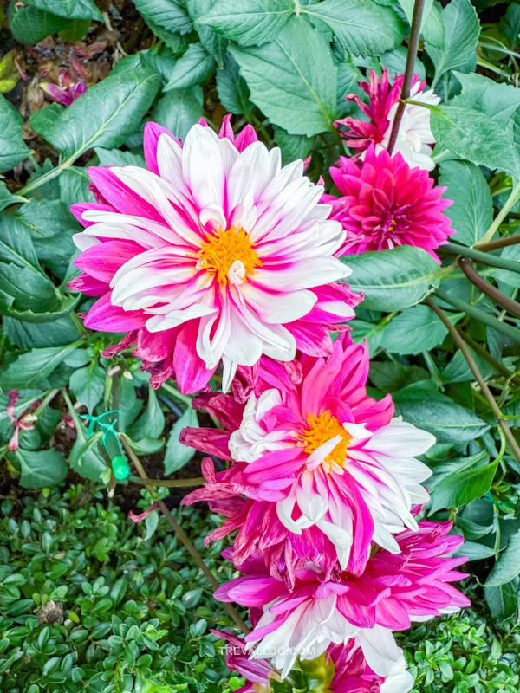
**Tell me the distance between the camera and the green stem @ (169, 482). A rough figure will do.**
approx. 0.46 meters

**What gripper opening do I need for the green leaf @ (103, 113)? A rough figure will do.**
approx. 0.04 meters

**Looking at the magenta dahlia flower @ (210, 255), how wide is it? A rough figure will do.**
approx. 0.13 meters

**Would you say the orange stamen cluster @ (228, 253) is wider than 0.01 meters? True or false?**
true

**How far from the camera would you say the green leaf @ (103, 113) is? A rough figure will do.**
approx. 0.49 meters

**From the camera's point of view, which is nearer: the orange stamen cluster @ (228, 253) or the thin branch @ (184, 536)?**
the orange stamen cluster

